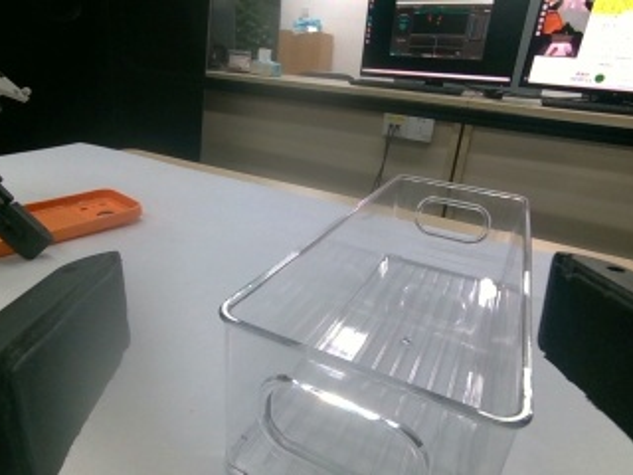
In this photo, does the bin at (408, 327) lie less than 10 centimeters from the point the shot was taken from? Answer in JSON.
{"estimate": false}
